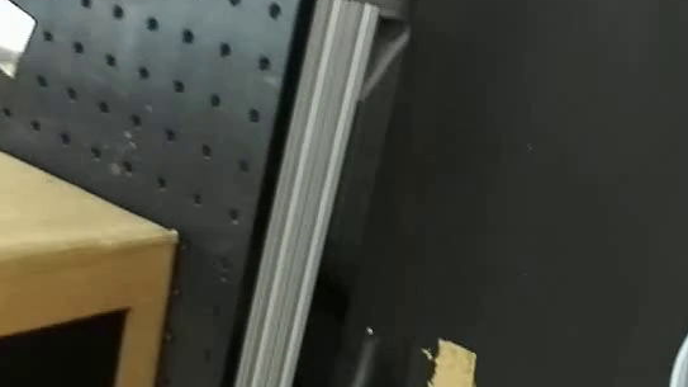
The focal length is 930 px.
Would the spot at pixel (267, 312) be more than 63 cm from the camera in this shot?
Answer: No
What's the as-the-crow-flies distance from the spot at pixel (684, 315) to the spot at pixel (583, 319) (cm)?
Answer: 5.2 cm
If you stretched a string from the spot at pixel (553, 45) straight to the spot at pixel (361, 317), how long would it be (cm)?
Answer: 18.9 cm
